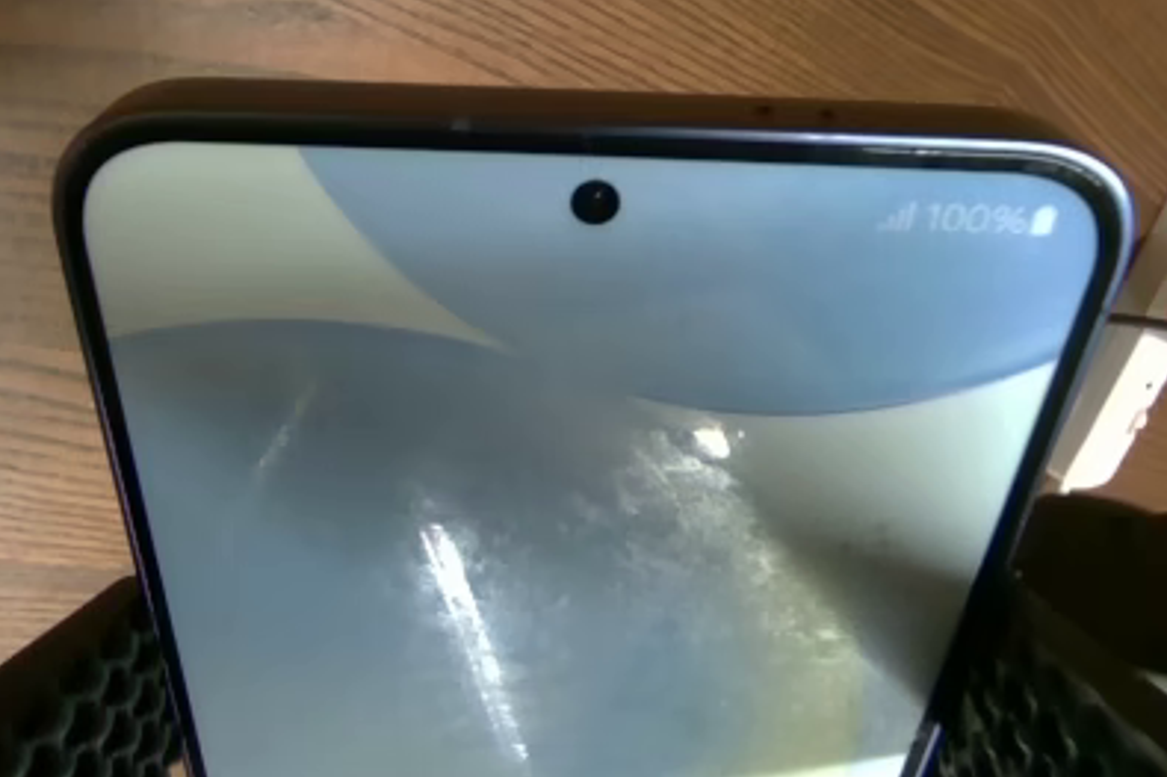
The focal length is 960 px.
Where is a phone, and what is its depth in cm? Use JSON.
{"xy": [586, 370], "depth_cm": 7.0}
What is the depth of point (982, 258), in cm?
6.6
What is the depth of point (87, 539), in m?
0.301
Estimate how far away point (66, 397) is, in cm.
27.9
